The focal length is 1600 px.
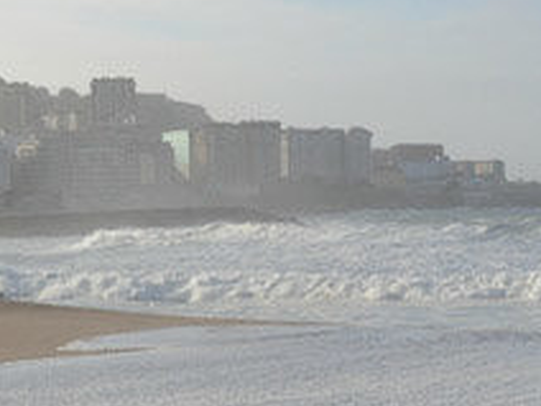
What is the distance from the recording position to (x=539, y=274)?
29958 millimetres

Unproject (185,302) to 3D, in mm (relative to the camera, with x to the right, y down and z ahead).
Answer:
(-1532, 1820, 29760)

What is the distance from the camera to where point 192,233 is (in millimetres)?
61471

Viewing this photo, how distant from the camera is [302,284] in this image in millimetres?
31679

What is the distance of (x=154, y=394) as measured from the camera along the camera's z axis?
547 inches

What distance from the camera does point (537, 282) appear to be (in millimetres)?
29003

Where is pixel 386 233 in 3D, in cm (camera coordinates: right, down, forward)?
(388, 102, 5406)

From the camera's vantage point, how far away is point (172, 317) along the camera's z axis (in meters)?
25.4

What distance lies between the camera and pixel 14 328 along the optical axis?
23836 millimetres

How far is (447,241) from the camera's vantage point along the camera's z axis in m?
47.7

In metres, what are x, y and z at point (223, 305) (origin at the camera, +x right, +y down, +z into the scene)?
(-0.82, 1.81, 28.73)

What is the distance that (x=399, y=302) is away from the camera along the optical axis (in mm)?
28241
